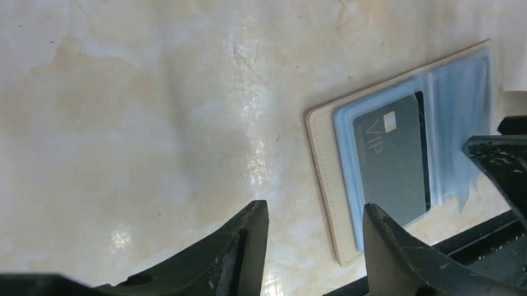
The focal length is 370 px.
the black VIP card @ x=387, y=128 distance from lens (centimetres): 21
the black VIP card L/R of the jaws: right
